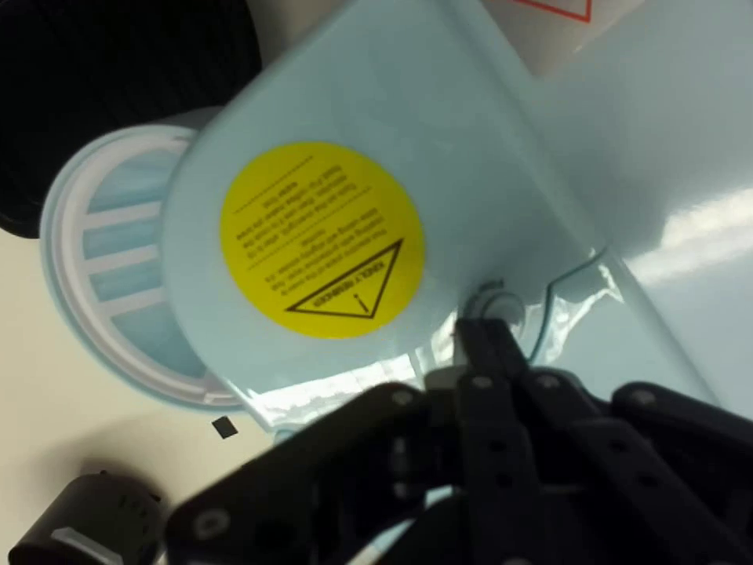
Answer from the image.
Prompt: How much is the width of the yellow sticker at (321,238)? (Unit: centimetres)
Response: roughly 6 cm

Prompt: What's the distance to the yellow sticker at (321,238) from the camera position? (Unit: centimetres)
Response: roughly 18 cm

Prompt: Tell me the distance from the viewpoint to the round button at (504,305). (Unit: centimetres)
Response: roughly 17 cm

